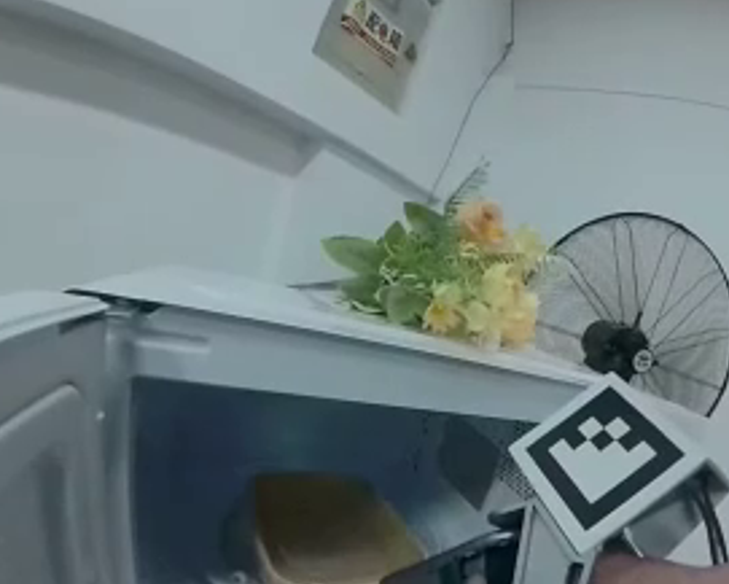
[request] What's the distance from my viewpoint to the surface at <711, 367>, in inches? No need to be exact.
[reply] roughly 34 in
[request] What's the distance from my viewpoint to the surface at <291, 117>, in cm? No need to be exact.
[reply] roughly 133 cm
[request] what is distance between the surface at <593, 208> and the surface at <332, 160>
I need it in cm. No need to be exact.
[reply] roughly 102 cm
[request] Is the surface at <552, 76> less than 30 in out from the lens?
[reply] nope
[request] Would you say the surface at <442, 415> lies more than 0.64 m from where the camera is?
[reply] nope
